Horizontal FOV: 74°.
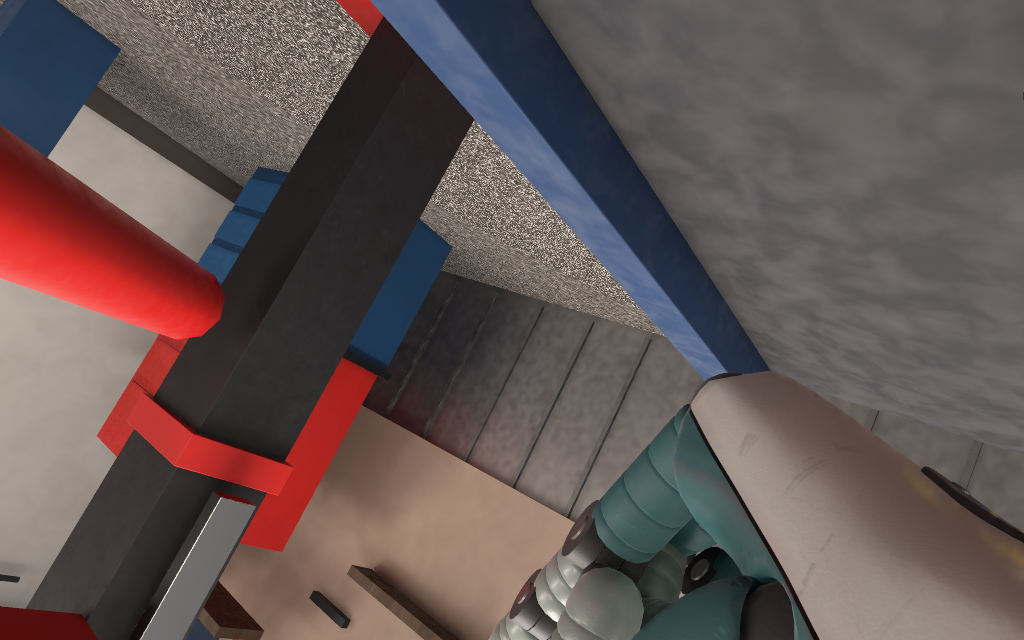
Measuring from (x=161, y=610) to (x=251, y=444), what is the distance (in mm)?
398

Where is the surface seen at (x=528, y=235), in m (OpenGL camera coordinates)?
(0.092, 0.472, -3.782)

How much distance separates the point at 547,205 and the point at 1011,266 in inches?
110.21

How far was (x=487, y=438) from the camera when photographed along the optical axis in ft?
15.661

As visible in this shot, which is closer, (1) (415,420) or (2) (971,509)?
(2) (971,509)

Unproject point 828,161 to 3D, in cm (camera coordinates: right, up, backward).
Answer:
(21.8, 10.9, -46.6)

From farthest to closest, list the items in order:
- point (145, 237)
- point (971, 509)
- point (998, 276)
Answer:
point (145, 237) → point (998, 276) → point (971, 509)

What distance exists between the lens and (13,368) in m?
5.548

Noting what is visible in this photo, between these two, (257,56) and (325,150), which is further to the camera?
(257,56)

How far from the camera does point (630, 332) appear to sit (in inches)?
178.03

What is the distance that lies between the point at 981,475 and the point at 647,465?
3.795 meters

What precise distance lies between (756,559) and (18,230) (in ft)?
3.249

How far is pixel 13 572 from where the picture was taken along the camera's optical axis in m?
5.919

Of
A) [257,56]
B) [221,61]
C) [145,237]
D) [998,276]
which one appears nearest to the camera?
[998,276]

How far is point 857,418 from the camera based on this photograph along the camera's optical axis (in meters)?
3.564

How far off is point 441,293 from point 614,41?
523.9cm

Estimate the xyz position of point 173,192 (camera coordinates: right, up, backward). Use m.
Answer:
(-3.060, 1.153, -6.123)

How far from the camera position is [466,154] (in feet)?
10.218

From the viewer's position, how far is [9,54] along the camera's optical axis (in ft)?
12.430

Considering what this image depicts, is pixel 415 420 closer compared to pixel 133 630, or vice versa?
pixel 133 630

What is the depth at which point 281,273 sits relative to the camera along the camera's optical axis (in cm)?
164.4

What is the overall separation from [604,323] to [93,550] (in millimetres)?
3523

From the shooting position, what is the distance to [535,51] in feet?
1.548
